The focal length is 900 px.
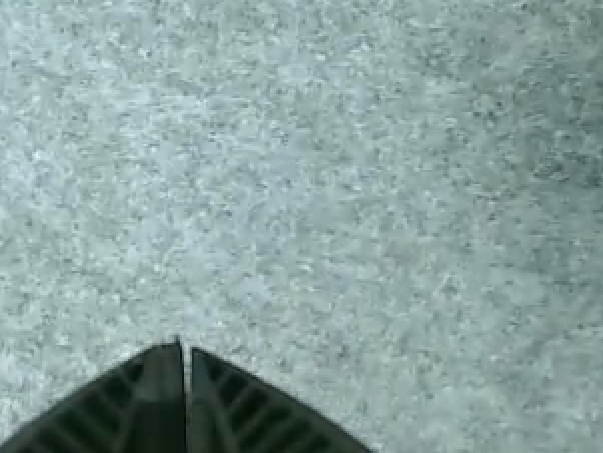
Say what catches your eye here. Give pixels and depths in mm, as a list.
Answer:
- fuzzy grey carpet (399, 33): 244 mm

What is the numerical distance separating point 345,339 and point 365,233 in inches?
1.21

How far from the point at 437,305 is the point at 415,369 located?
0.063ft

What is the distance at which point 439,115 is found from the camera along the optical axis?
0.24m

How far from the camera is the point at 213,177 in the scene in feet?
0.84

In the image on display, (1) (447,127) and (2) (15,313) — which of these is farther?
(2) (15,313)

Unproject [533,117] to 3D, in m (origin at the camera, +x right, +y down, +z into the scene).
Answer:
(0.061, -0.029, 0.242)

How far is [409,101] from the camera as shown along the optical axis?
0.25 meters

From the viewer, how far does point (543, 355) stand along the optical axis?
9.85 inches

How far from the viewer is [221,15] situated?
249mm

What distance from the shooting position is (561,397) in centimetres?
25.1

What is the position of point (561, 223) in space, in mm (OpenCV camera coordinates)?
(69, -1, 245)

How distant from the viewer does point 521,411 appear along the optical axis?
0.25 metres

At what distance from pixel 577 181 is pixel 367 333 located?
0.07m

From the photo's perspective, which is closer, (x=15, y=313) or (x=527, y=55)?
(x=527, y=55)

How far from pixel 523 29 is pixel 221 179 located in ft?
0.30

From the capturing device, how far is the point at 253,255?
0.26m
